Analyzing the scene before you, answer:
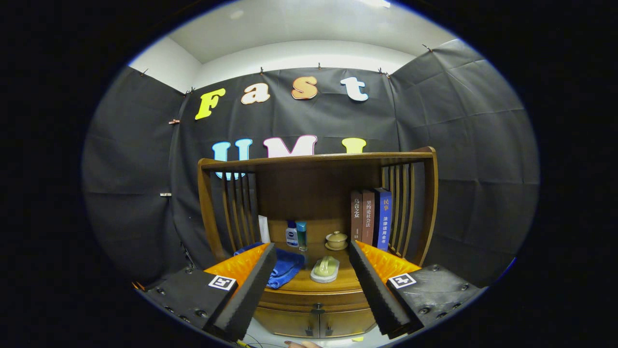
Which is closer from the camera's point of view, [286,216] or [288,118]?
[286,216]

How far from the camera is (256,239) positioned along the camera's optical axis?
565 mm

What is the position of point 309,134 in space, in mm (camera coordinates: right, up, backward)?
(-19, 353, -1007)

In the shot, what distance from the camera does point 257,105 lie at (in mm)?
1012

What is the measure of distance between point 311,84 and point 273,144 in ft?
2.12

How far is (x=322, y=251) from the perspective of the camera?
0.55 metres

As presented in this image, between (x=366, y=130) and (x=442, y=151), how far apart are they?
551 millimetres

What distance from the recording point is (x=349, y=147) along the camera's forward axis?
3.274 feet

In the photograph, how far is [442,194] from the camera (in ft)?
2.19

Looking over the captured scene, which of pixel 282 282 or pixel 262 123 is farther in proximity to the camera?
pixel 262 123

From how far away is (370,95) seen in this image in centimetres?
102.1

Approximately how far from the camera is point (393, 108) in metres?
1.01

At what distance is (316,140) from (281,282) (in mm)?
916

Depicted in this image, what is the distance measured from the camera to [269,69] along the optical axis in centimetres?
106.1

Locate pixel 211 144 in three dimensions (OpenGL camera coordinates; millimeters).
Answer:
(-761, 309, -984)

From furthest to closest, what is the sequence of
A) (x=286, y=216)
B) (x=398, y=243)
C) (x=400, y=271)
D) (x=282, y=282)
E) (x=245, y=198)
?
(x=286, y=216) > (x=245, y=198) > (x=398, y=243) > (x=282, y=282) > (x=400, y=271)

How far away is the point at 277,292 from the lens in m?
0.30

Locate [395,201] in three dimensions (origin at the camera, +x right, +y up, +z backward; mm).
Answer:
(283, -82, -481)

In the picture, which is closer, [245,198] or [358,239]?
[358,239]

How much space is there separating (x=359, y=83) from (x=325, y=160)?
1.20 meters

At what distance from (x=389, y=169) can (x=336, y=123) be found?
0.64m

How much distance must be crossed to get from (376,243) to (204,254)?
139.5 cm

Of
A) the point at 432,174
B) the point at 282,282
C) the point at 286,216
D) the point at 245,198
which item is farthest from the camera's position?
the point at 286,216
